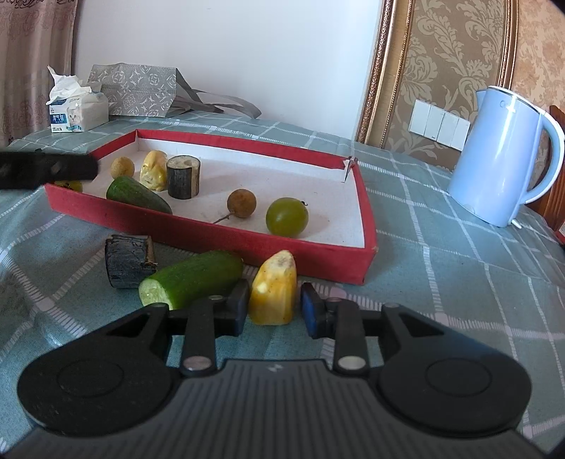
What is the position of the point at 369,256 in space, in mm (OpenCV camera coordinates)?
(66, 23, 172)

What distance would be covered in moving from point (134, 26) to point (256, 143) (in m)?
0.888

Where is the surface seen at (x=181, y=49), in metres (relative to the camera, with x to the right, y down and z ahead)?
(-0.314, -0.591, 0.710)

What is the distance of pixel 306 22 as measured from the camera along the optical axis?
0.595m

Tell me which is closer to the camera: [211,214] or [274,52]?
[211,214]

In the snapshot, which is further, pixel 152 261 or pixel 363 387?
pixel 152 261

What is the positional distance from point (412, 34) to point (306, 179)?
54.4 cm

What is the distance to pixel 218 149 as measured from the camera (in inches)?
13.54

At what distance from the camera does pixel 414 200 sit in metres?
0.355

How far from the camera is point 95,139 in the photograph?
15.67 inches

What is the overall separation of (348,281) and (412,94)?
603mm

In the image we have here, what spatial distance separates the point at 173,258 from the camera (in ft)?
0.621

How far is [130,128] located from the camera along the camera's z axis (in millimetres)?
457

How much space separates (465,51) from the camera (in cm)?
43.9

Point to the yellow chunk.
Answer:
(274, 293)

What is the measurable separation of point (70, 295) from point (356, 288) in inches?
8.39

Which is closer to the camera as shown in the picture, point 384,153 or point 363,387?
point 363,387

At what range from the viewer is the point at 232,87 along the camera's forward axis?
747 mm
